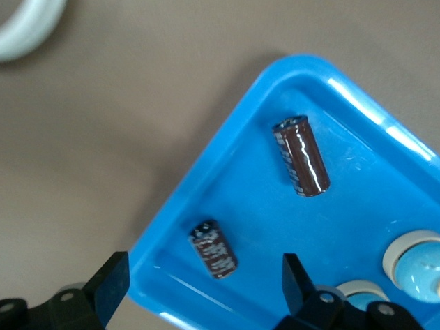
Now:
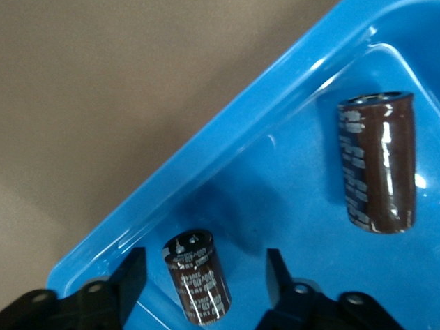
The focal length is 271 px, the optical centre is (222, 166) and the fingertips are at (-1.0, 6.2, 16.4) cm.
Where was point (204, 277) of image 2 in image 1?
[218, 247]
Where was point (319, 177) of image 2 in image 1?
[273, 171]
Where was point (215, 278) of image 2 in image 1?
[225, 246]
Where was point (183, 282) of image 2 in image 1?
[205, 253]
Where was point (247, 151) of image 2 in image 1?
[227, 164]
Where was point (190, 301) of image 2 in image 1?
[211, 264]
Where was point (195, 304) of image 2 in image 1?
[215, 265]
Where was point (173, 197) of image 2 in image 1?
[187, 204]
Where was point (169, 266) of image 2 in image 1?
[194, 245]
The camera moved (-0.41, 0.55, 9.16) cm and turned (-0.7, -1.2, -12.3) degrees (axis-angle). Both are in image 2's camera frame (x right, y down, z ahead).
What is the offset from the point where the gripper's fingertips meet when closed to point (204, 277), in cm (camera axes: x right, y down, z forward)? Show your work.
Match in image 1: (218, 247)
Lens distortion: small
Without the rotation = (218, 247) rotated by (0.7, 1.2, 12.3) degrees = (207, 241)
Disparity in y = 241 - 277 = -36 px
Pixels from centre = 241 - 166 = 75 px
Depth = (focal length · move down - pixels from centre · move ahead) / disparity = (271 · 0.55 - 75 · 9.16) / (-36) = (149.05 - 687) / (-36) = -537.95 / (-36) = 14.9 cm
Right of the camera = (x - centre x) · depth / focal length = (204 - 222) · 14.9 / 271 = -1.0 cm
Down from the camera = (y - centre y) · depth / focal length = (277 - 166) · 14.9 / 271 = 6.1 cm
From the fingertips = (right, down, depth) - fingertips = (-1.0, 6.1, 14.9) - (-1.0, 6.2, 16.4) = (0.0, -0.1, -1.5) cm
If I closed now, would that point be between the fingertips? yes
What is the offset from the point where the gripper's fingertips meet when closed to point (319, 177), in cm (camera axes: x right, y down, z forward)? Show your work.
Match in image 1: (273, 171)
Lens distortion: small
Without the rotation = (273, 171) rotated by (0.7, 1.2, 12.3) degrees = (277, 179)
Disparity in x = 277 - 319 = -42 px
Pixels from centre = 277 - 222 = 55 px
Depth = (focal length · move right - pixels from centre · move ahead) / disparity = (271 · (-0.41) - 55 · 9.16) / (-42) = (-111.11 - 503.8) / (-42) = -614.91 / (-42) = 14.6 cm
Right of the camera = (x - centre x) · depth / focal length = (319 - 222) · 14.6 / 271 = 5.2 cm
Down from the camera = (y - centre y) · depth / focal length = (177 - 166) · 14.6 / 271 = 0.6 cm
From the fingertips = (right, down, depth) - fingertips = (5.2, 0.6, 14.6) - (-1.0, 6.2, 16.4) = (6.2, -5.6, -1.8) cm
If I closed now, would that point be between the fingertips? no
